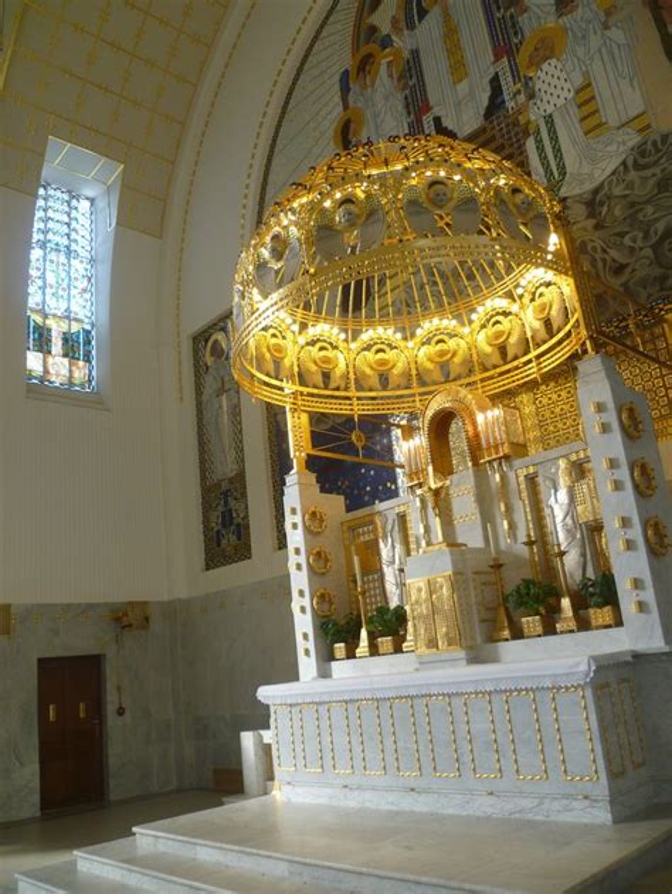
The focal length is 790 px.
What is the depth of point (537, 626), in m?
6.52
